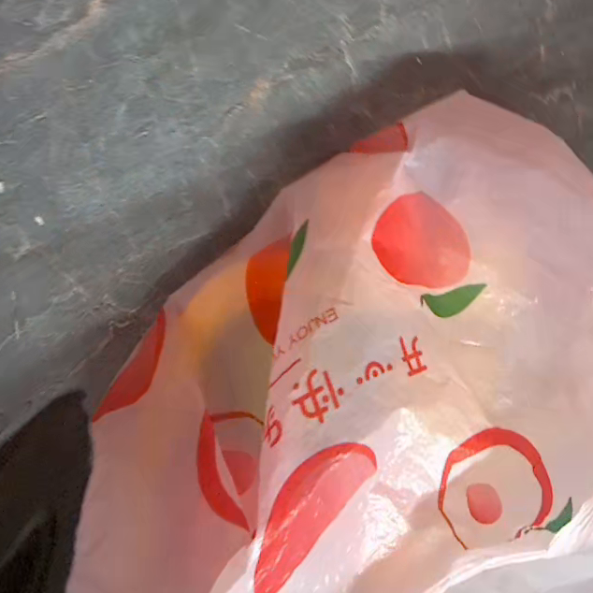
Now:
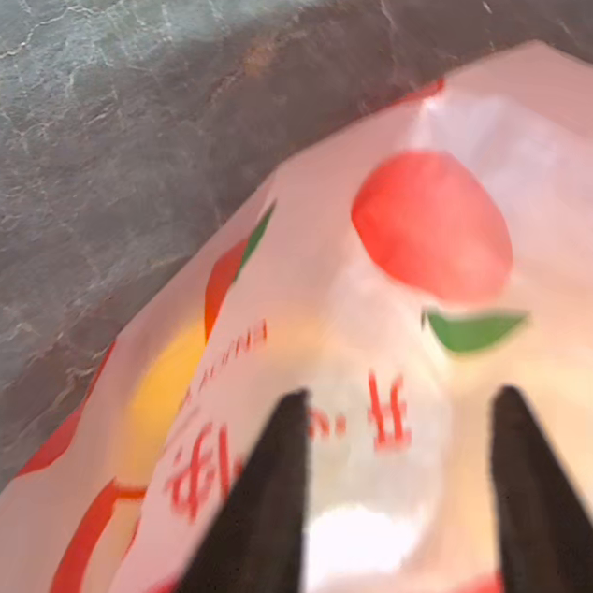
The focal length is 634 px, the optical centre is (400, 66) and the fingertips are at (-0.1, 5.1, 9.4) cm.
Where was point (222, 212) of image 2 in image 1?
[230, 204]
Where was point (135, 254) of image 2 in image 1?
[164, 234]
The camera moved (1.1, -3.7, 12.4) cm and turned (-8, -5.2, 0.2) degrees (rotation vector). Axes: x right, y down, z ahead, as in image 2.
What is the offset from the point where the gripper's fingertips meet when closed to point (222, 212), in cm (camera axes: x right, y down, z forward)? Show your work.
Match in image 1: (230, 204)
Lens distortion: small
Corrected for the turn = (230, 204) rotated by (8, 5.2, -0.2) degrees = (294, 112)
Disparity in y = 112 − 212 = -100 px
Pixels from centre = 112 − 66 = 46 px
Depth = (focal length × move down − pixels from centre × move ahead) / disparity = (634 × (-3.7) − 46 × 12.4) / (-100) = (-2345.8 − 570.4) / (-100) = -2916.2 / (-100) = 29.2 cm
Right of the camera ≈ -8.2 cm
Down from the camera ≈ 6.3 cm
Offset = (right, down, depth) − fingertips = (-8.2, 6.3, 29.2) − (-0.1, 5.1, 9.4) = (-8.1, 1.2, 19.8) cm
Would the fingertips close on that exact spot? no
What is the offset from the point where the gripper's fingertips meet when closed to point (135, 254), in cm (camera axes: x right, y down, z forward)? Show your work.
Match in image 1: (164, 234)
Lens distortion: small
Corrected for the turn = (164, 234) rotated by (8, 5.2, -0.2) degrees = (233, 139)
Disparity in y = 139 − 254 = -115 px
Pixels from centre = 139 − 66 = 73 px
Depth = (focal length × move down − pixels from centre × move ahead) / disparity = (634 × (-3.7) − 73 × 12.4) / (-115) = (-2345.8 − 905.2) / (-115) = -3251 / (-115) = 28.3 cm
Right of the camera ≈ -11.8 cm
Down from the camera ≈ 7.9 cm
Offset = (right, down, depth) − fingertips = (-11.8, 7.9, 28.3) − (-0.1, 5.1, 9.4) = (-11.7, 2.8, 18.9) cm
Would the fingertips close on that exact spot? no
